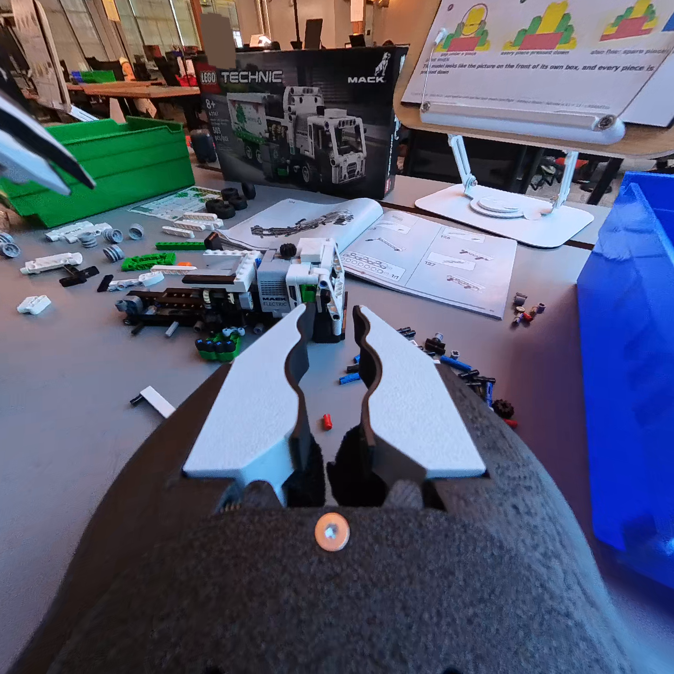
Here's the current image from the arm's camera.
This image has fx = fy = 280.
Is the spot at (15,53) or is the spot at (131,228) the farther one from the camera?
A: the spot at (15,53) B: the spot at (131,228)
A
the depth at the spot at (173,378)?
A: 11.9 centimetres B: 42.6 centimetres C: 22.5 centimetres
C
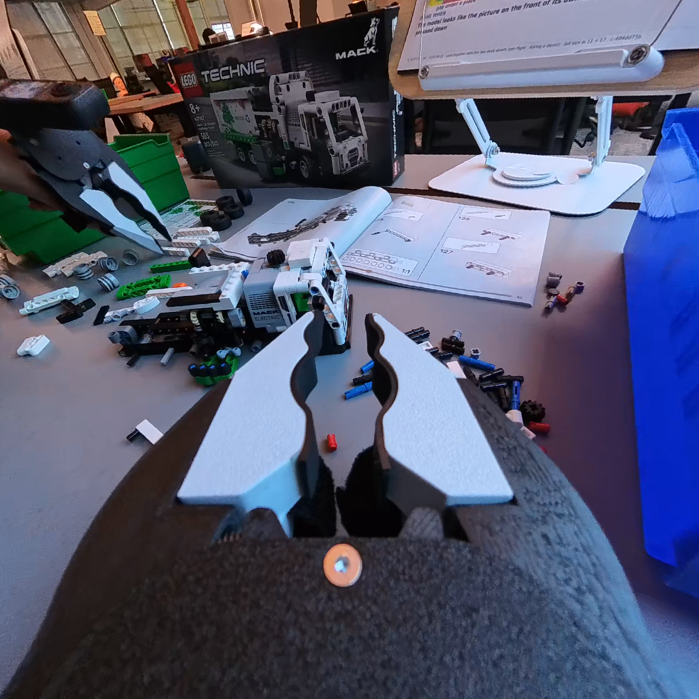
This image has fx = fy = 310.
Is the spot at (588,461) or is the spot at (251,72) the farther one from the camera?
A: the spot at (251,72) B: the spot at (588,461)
A
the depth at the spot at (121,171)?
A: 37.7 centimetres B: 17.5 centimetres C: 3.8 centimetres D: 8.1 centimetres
A
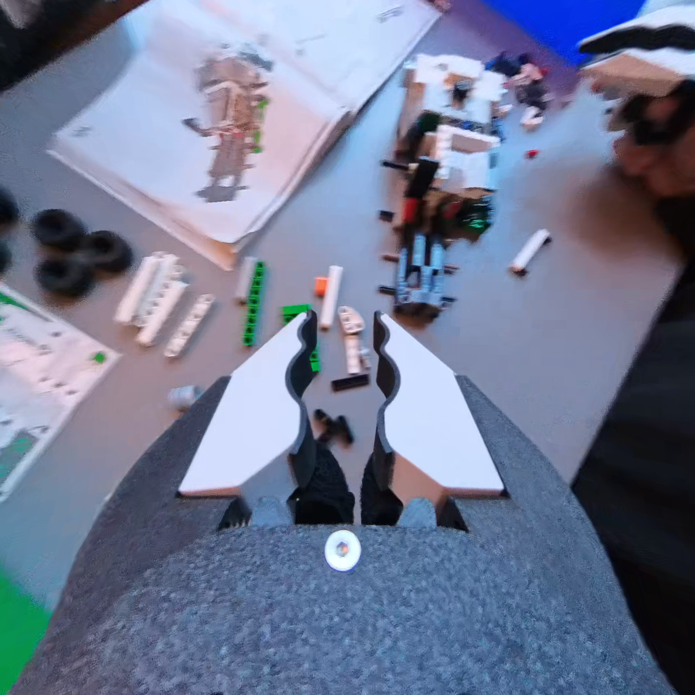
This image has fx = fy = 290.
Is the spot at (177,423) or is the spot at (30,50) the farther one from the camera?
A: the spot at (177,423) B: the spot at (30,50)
B
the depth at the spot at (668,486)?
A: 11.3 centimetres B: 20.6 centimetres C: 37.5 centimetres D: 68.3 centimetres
B
